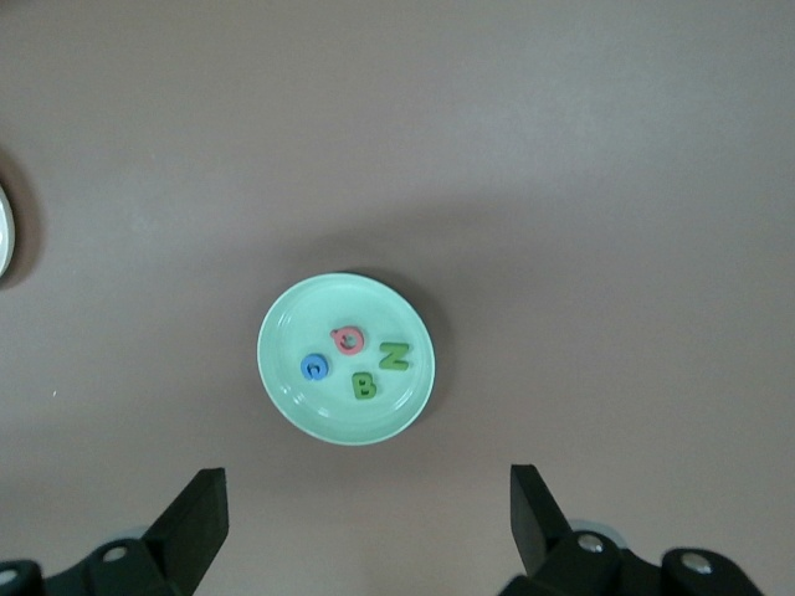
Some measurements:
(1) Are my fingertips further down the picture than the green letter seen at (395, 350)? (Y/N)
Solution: Y
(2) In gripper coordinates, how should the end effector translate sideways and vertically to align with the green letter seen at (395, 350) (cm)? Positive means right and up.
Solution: [0.9, -3.8]
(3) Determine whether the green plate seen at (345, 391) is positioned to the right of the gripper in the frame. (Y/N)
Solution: N
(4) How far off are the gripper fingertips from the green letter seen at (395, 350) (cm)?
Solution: 36.6
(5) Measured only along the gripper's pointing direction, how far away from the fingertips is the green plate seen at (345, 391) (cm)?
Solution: 38.5
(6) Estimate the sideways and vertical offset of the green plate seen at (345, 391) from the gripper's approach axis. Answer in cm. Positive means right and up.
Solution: [-4.8, -9.1]
